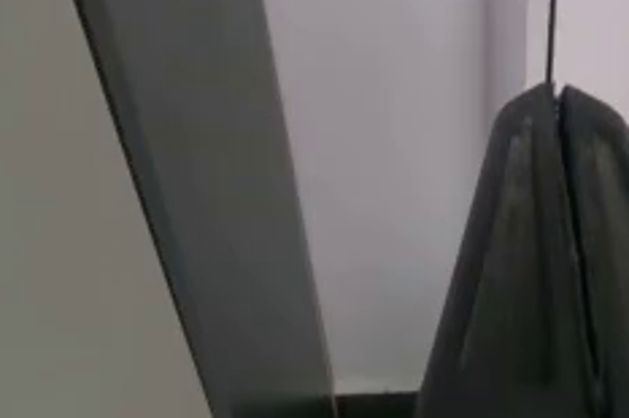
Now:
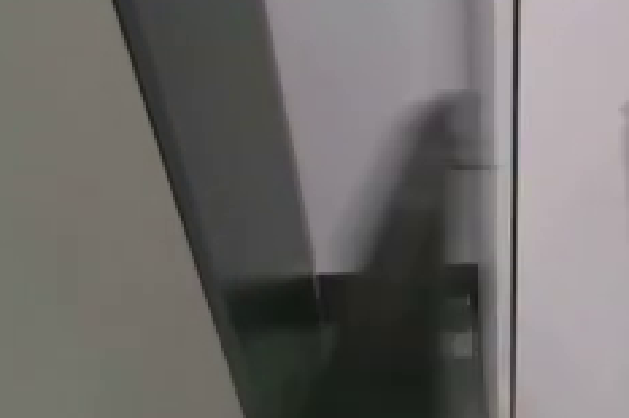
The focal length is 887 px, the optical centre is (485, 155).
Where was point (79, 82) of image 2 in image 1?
[131, 339]
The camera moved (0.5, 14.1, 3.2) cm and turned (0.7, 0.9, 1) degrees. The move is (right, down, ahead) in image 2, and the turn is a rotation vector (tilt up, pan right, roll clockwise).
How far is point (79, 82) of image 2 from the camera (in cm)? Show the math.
Same point in image 1: (131, 339)
Lens distortion: small
Corrected for the turn = (131, 339) rotated by (-0.7, -0.9, -1) degrees = (117, 358)
Parallax in y = 358 - 82 = 276 px
Pixels from centre = 358 - 155 = 203 px
Depth = (focal length · move down - pixels from centre · move ahead) / parallax = (887 · 14.1 - 203 · 3.2) / 276 = (12506.7 - 649.6) / 276 = 11857.1 / 276 = 43.0 cm
